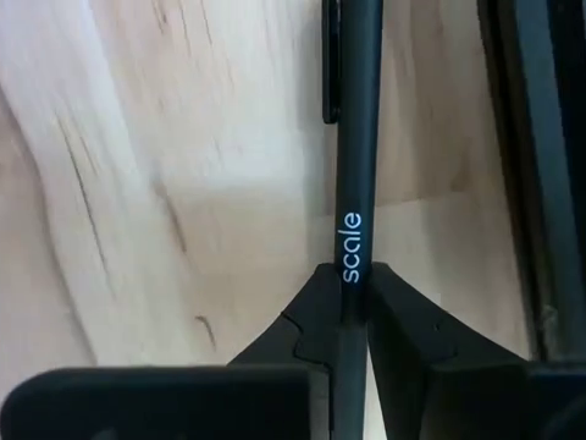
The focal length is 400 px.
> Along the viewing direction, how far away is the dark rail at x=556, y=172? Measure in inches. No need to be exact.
3 in
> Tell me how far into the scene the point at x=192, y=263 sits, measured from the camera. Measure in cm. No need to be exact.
12 cm
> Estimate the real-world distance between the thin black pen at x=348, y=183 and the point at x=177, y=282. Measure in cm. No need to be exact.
6 cm
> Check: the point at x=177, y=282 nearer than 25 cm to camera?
yes
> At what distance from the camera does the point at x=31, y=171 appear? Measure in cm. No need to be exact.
12 cm
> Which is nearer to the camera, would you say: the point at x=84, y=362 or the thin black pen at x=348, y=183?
the thin black pen at x=348, y=183
